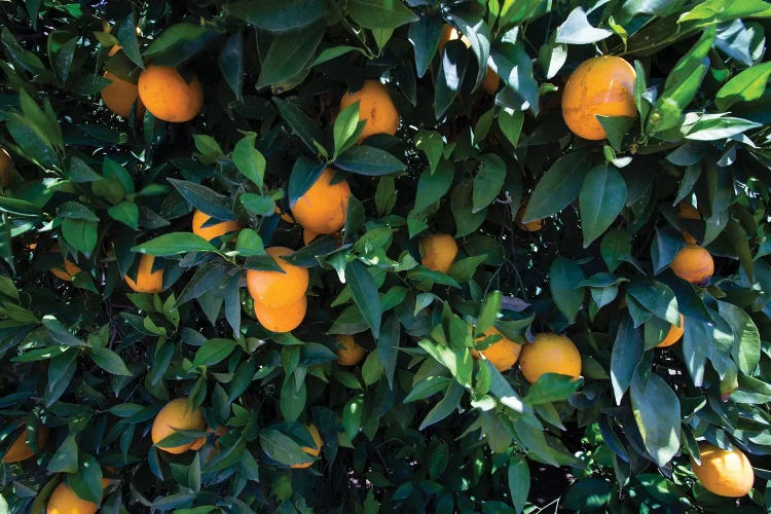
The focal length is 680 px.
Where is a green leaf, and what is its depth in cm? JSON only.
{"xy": [656, 414], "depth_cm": 70.2}
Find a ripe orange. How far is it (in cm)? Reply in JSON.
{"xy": [598, 95], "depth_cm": 58.6}
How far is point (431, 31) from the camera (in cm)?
56.8
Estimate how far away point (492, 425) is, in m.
0.673
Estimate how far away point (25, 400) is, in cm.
83.2
